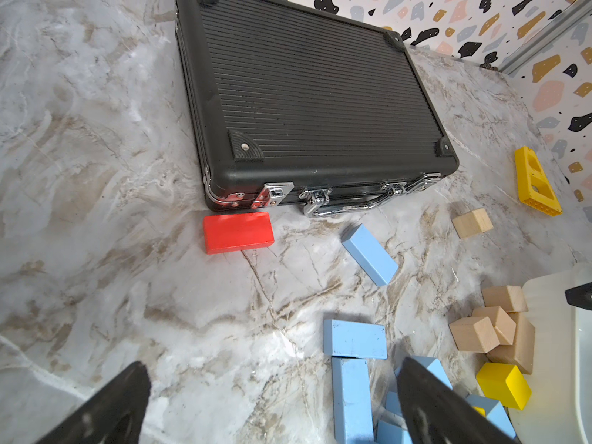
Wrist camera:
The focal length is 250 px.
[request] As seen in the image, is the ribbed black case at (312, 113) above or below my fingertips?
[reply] above
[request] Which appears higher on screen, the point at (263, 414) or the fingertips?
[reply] the fingertips
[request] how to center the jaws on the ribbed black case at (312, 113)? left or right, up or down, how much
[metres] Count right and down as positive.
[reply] 0.037, -0.074
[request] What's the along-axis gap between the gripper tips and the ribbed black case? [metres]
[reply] 0.190
